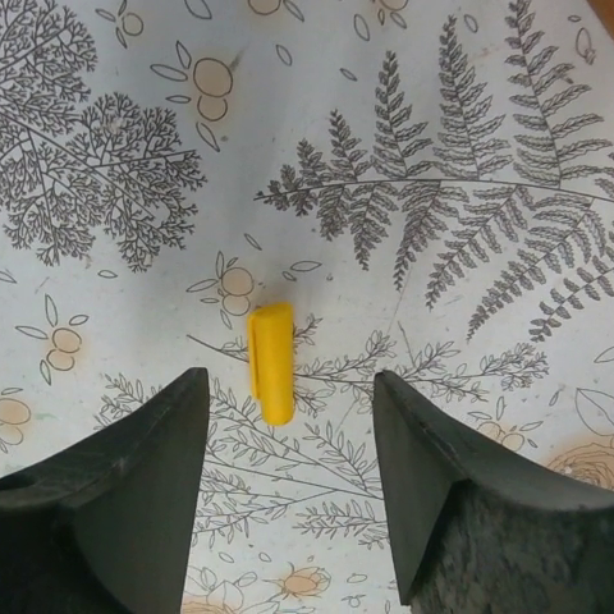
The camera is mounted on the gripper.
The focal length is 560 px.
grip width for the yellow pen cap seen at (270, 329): 1.4 centimeters.
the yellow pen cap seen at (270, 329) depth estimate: 17.2 centimeters.
